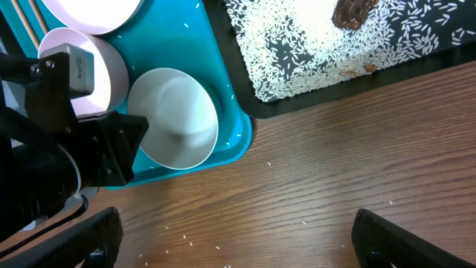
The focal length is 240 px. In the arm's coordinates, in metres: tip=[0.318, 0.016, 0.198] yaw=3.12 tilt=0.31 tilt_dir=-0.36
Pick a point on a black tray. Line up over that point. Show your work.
Black tray: at (460, 55)
Where the gripper would land: (285, 112)
Gap right in the image ≈ 0.146 m
Gap up in the image ≈ 0.062 m
Image right, in the arm's axes = (cos(yaw), sin(yaw)) = (cos(3.12), sin(3.12)) = (-1.000, 0.022)
Image up, in the arm's axes = (-sin(yaw), cos(yaw)) = (-0.022, -1.000)
Move = gap right × image right + gap up × image up = 0.146 × (-1.000, 0.022) + 0.062 × (-0.022, -1.000) = (-0.147, -0.059) m
New position = tip + move = (0.318, 0.016) + (-0.147, -0.059) = (0.171, -0.043) m
Length of the move = √((-0.147)² + (-0.059)²) = 0.158 m
Lined up before the move (within 0.02 m)? 0.158 ≥ 0.02, so no
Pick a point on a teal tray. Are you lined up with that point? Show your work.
Teal tray: at (166, 38)
Where the gripper would land: (285, 112)
Gap right in the image ≈ -0.152 m
Gap up in the image ≈ 0.078 m
Image right, in the arm's axes = (cos(yaw), sin(yaw)) = (cos(3.12), sin(3.12)) = (-1.000, 0.022)
Image up, in the arm's axes = (-sin(yaw), cos(yaw)) = (-0.022, -1.000)
Move = gap right × image right + gap up × image up = -0.152 × (-1.000, 0.022) + 0.078 × (-0.022, -1.000) = (0.150, -0.081) m
New position = tip + move = (0.318, 0.016) + (0.150, -0.081) = (0.468, -0.065) m
Length of the move = √(0.150² + (-0.081)²) = 0.170 m
Lined up (within 0.02 m)? 0.170 ≥ 0.02, so no
